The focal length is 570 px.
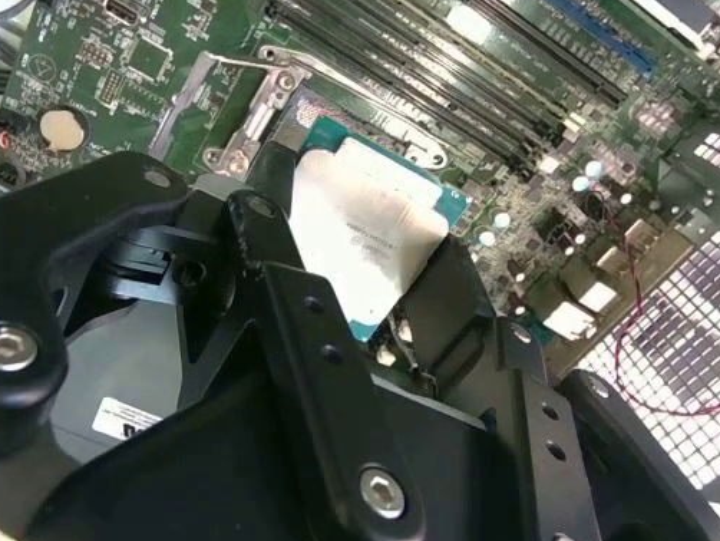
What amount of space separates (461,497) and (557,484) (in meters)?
0.01

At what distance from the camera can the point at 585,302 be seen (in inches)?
11.69

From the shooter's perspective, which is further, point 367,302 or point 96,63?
point 96,63

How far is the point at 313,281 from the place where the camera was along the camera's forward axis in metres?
0.09

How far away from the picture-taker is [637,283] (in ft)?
0.95

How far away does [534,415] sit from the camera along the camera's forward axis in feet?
0.31

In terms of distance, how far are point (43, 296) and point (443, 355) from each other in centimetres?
8.9

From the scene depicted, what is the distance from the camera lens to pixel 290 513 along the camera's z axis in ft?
0.21

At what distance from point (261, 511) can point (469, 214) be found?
0.823 feet

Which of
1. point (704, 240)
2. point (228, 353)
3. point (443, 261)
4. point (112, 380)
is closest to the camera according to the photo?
point (228, 353)

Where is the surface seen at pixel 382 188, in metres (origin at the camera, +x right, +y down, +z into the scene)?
(0.005, -0.020, 0.140)

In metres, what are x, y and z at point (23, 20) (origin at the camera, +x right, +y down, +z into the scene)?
(-0.154, -0.115, 0.244)

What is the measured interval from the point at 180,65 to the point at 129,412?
0.15 m

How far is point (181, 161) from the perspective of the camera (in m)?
0.27

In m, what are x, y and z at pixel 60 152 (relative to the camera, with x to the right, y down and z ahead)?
(-0.145, -0.057, 0.263)

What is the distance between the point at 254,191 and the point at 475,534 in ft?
0.25

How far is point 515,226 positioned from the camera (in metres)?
0.30

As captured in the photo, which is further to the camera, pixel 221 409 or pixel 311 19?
pixel 311 19

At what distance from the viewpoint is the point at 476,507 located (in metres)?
0.08

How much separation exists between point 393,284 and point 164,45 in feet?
0.55

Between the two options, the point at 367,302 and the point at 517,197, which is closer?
the point at 367,302

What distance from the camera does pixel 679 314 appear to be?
0.27 meters

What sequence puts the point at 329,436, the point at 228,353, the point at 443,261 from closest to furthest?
the point at 329,436 < the point at 228,353 < the point at 443,261
